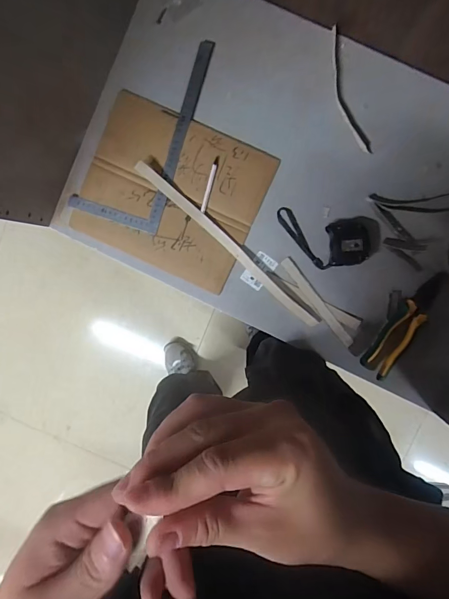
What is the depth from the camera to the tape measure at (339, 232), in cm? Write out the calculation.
Edge pixels: (278, 221), (370, 235)
Real size parallel to the image plane ≈ 15.6 cm
Apparent size = √((370 - 278)² + (235 - 221)²) = 93 px
Focal length ≈ 370 px
Distance from the camera = focal length · real size / apparent size = 370 · 15.6 / 93 = 62.1 cm
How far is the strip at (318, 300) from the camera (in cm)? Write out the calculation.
Edge pixels: (282, 261), (352, 342)
Real size parallel to the image plane ≈ 18.7 cm
Apparent size = √((352 - 282)² + (342 - 261)²) = 107 px
Distance from the camera = focal length · real size / apparent size = 370 · 18.7 / 107 = 64.7 cm
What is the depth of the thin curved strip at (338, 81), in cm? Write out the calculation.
Edge pixels: (332, 28), (367, 153)
Real size parallel to the image plane ≈ 21.1 cm
Apparent size = √((367 - 332)² + (153 - 28)²) = 130 px
Distance from the camera = focal length · real size / apparent size = 370 · 21.1 / 130 = 60.1 cm
